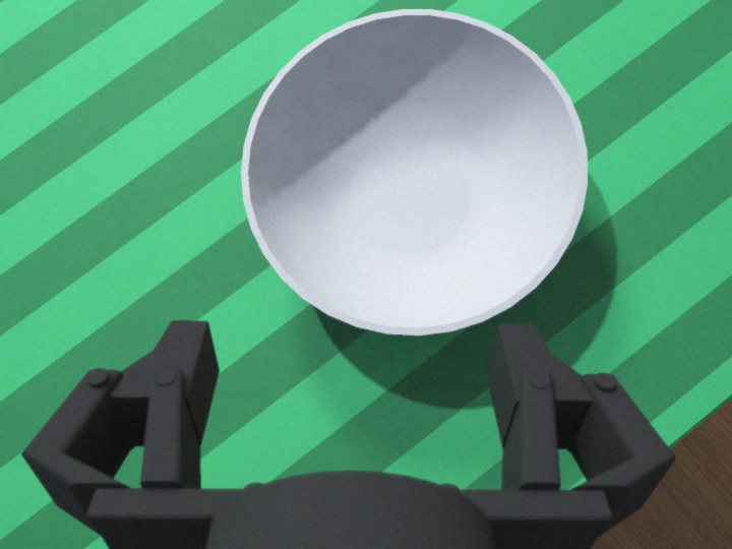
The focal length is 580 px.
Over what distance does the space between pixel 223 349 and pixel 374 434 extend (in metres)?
0.082

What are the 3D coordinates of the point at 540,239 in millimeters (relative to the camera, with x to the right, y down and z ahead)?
(74, -15, 244)

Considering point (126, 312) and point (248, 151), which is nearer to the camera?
point (248, 151)

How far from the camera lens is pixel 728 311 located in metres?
0.260

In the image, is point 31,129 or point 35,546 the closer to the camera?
point 35,546

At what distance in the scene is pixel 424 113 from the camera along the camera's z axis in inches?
11.11

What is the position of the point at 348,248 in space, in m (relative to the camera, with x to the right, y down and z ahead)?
(-0.008, -0.012, 0.273)

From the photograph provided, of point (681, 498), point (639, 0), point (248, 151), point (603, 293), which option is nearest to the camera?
point (248, 151)

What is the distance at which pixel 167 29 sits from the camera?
0.310m

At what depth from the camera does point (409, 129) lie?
28.4 centimetres

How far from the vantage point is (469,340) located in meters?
0.266

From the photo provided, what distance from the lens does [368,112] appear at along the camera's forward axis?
28.1 cm

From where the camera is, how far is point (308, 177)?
27.4cm

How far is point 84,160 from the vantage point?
298 millimetres

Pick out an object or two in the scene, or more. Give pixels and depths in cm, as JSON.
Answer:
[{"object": "bowl", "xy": [414, 172], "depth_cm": 28.0}]

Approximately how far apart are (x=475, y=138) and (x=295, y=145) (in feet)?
0.283

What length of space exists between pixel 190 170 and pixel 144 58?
0.230ft

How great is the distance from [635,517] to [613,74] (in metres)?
0.770
